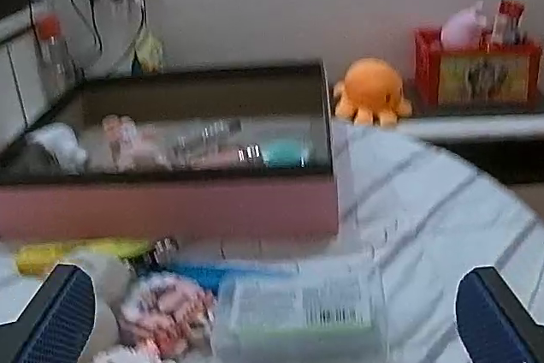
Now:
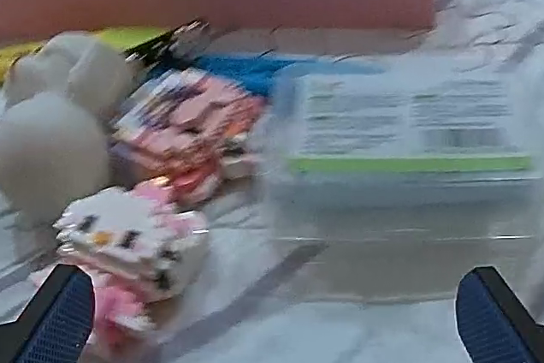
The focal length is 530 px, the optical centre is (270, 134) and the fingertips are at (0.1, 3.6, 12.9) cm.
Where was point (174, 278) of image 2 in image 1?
out of view
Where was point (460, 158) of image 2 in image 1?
[332, 327]
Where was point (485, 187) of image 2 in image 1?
[349, 344]
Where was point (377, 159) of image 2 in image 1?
[282, 329]
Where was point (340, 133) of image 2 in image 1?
[258, 316]
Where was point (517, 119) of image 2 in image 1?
[366, 304]
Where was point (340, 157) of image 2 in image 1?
[260, 328]
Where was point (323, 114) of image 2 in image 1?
[248, 306]
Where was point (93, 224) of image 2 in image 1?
out of view
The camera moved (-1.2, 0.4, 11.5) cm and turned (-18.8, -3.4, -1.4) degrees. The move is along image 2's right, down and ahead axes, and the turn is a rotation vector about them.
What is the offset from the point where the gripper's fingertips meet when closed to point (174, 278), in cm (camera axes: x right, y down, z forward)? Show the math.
In image 1: out of view, so can't triangulate
Depth ≈ 14.4 cm
Right of the camera ≈ -2.7 cm
Down from the camera ≈ 4.1 cm
Offset = (right, down, depth) - fingertips = (-2.7, 4.1, 14.4) - (0.1, 3.6, 12.9) = (-2.8, 0.5, 1.5) cm
Would closing now pinch that exact spot? maybe
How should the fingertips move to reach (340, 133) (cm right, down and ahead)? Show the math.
In image 1: (258, 316)
Lens distortion: small
With the camera's turn undone = (258, 316) rotated by (18.8, 3.4, 1.4) degrees = (287, 135)
Shift in x = 287 - 340 = -53 px
Pixels from centre = 287 - 270 = 17 px
Depth = (focal length * move right - pixels from centre * move ahead) / shift = (530 * (-1.2) - 17 * 11.5) / (-53) = (-636 - 195.5) / (-53) = -831.5 / (-53) = 15.7 cm
Right of the camera = (x - centre x) * depth / focal length = (340 - 270) * 15.7 / 530 = 2.1 cm
Down from the camera = (y - centre y) * depth / focal length = (133 - 134) * 15.7 / 530 = 0.0 cm
Offset = (right, down, depth) - fingertips = (2.1, 0.0, 15.7) - (0.1, 3.6, 12.9) = (2.0, -3.6, 2.8) cm
Would closing now pinch that exact spot? no
